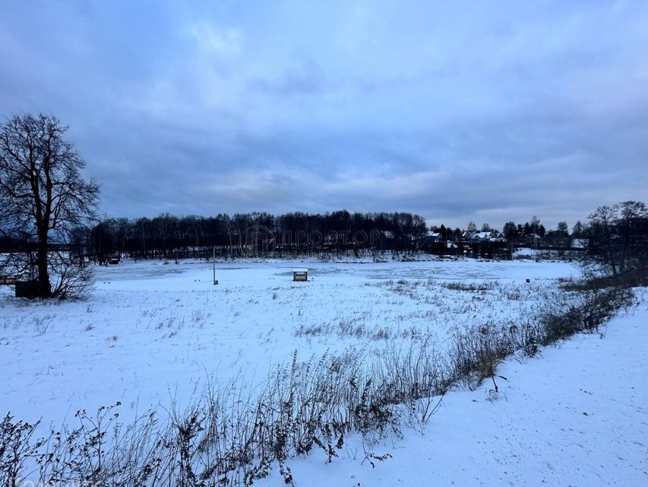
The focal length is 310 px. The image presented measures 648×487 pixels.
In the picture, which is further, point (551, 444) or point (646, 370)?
point (646, 370)

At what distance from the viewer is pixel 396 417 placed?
4.05 meters

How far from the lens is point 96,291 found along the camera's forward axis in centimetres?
2096

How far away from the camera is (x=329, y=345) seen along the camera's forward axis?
9468 mm

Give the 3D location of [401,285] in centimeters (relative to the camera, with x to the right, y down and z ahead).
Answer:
(680, 377, 2783)

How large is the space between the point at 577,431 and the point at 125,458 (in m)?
5.19

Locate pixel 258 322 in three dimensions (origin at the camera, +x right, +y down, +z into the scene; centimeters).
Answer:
(-263, 316, 1230)

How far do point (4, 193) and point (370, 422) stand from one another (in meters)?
19.8

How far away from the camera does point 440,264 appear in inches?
2577

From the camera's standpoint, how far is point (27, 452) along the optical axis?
363 cm

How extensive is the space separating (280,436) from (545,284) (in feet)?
111

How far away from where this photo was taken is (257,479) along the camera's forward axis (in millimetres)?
2932

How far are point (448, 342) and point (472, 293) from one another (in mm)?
14557

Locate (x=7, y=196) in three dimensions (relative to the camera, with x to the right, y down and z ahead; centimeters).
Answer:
(-1552, -227, 1450)

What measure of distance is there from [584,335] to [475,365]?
349 cm

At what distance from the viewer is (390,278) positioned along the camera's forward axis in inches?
1414

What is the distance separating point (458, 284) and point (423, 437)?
27.4 m

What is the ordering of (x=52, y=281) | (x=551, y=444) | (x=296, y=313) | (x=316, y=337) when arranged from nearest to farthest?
(x=551, y=444) → (x=316, y=337) → (x=296, y=313) → (x=52, y=281)

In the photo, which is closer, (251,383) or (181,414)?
(181,414)

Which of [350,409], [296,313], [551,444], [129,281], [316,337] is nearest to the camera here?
[551,444]

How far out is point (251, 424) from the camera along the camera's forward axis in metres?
4.55

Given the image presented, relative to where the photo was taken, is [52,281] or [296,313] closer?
[296,313]

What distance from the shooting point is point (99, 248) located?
69.2m
